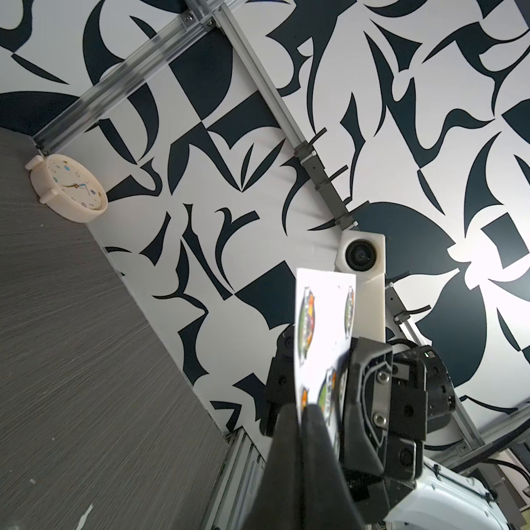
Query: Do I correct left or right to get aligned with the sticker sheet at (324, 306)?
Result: Right.
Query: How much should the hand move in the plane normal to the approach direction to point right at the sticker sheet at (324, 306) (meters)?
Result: 0.010 meters right, 0.025 meters up.
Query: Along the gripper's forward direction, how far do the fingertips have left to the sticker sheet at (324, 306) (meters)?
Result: Approximately 0.024 meters.
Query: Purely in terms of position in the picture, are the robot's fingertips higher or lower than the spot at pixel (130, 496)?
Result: Higher.
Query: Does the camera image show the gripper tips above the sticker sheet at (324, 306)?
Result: No.
